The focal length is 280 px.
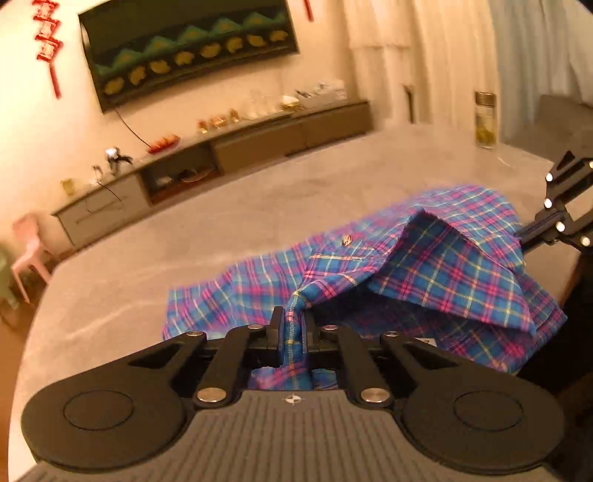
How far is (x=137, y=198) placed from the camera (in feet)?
4.91

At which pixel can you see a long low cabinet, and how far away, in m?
(208, 159), 1.765 m

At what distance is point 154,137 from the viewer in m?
1.67

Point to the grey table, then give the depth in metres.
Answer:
[185, 237], 0.495 metres

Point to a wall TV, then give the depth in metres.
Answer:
(185, 48), 1.369 metres

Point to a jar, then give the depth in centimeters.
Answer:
(486, 121), 53.6 centimeters

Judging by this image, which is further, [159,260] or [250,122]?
[250,122]

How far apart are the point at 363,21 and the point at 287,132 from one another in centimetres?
112.4

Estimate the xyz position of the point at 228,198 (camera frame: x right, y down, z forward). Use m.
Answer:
(-0.150, -0.115, 0.596)

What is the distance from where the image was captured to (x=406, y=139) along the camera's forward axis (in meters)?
0.67

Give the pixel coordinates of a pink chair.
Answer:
[28, 245]

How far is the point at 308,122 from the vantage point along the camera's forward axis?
5.766ft

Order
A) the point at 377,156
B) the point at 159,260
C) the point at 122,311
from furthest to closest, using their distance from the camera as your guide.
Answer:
the point at 377,156, the point at 159,260, the point at 122,311

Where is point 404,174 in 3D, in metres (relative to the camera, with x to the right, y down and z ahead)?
(0.214, -0.150, 0.506)

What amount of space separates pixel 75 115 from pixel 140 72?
0.56 m

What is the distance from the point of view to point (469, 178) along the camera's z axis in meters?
0.44

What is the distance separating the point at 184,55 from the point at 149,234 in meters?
1.57

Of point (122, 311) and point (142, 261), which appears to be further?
point (142, 261)

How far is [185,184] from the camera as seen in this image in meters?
1.66

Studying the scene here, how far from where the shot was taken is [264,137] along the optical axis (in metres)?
1.68

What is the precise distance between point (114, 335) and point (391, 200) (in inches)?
18.88

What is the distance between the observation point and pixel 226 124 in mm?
1730
